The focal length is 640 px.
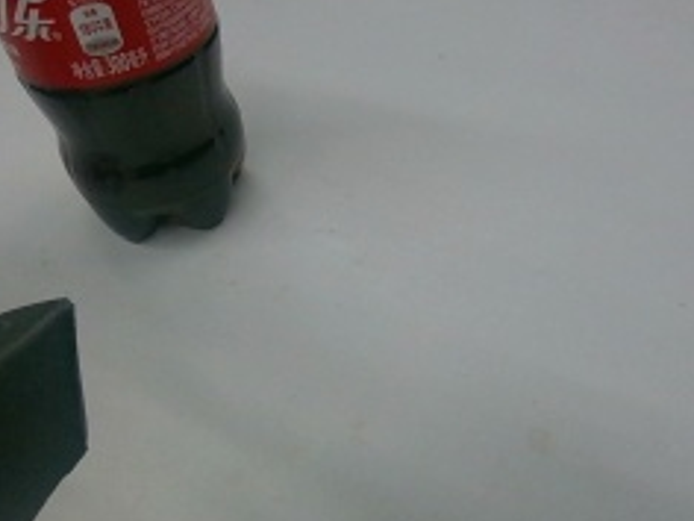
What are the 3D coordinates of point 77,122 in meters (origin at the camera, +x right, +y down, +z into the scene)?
(-0.077, -0.040, 0.183)

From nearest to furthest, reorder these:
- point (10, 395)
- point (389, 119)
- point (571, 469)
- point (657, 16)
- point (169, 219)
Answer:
point (10, 395), point (571, 469), point (169, 219), point (389, 119), point (657, 16)

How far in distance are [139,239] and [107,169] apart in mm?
37

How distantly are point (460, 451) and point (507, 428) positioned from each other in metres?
0.01

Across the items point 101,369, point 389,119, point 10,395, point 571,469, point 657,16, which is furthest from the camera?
point 657,16

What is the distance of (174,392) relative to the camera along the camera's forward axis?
186mm

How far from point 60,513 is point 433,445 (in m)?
0.10

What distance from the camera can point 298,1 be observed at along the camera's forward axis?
350mm

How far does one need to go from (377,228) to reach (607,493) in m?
0.11

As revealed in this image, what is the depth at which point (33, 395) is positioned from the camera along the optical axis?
2.97 inches

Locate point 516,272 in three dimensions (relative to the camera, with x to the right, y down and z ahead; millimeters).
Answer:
(54, 4, 208)

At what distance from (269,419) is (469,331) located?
0.07m

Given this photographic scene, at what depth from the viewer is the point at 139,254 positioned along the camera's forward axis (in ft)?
0.74

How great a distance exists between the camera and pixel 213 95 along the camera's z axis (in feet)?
0.66

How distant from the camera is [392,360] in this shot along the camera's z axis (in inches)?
7.43

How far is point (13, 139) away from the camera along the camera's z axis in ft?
0.92

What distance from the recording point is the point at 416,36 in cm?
31.5

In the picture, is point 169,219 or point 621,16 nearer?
point 169,219

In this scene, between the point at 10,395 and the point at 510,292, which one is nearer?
the point at 10,395

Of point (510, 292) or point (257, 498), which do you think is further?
point (510, 292)

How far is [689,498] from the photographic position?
155 millimetres

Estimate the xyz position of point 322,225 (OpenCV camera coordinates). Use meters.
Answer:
(-0.009, -0.013, 0.230)

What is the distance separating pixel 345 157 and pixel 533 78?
9.4 cm
